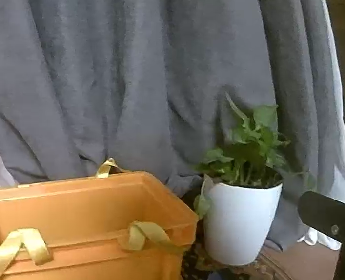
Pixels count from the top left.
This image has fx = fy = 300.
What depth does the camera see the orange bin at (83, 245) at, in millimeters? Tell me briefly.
The z-distance from the camera to the orange bin at (83, 245) is 307 millimeters.
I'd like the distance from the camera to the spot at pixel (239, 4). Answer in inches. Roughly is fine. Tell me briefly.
The spot at pixel (239, 4) lies at roughly 19 inches from the camera.
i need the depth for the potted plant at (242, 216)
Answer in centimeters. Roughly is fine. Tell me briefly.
The camera is separated from the potted plant at (242, 216) by 47 centimeters.
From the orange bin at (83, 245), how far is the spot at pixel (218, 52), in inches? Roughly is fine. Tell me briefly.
Between the orange bin at (83, 245) and the spot at pixel (218, 52), the distance is 15 inches.
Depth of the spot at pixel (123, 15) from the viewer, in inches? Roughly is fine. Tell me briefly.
The distance between the lens and the spot at pixel (123, 15) is 18 inches.
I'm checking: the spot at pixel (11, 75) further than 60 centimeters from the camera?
nope
